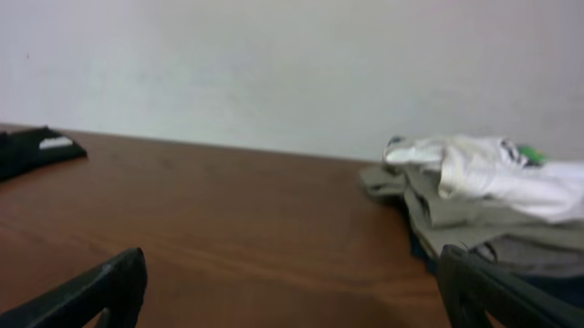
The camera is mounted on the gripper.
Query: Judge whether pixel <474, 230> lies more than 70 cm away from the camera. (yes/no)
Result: No.
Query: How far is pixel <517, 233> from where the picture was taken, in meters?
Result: Roughly 0.302 m.
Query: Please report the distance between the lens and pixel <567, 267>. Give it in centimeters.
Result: Roughly 29.8 cm.
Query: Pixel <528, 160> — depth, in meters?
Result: Roughly 0.393 m.
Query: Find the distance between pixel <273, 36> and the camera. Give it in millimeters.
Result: Roughly 539 mm.
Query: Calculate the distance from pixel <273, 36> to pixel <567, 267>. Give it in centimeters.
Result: Roughly 51.8 cm.
